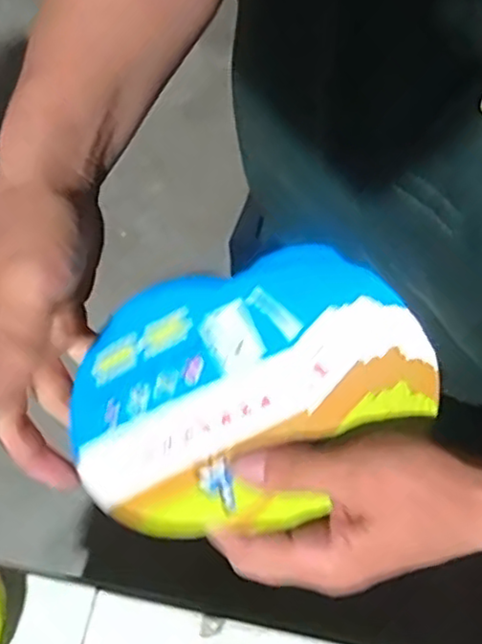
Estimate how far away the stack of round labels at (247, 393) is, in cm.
30.7
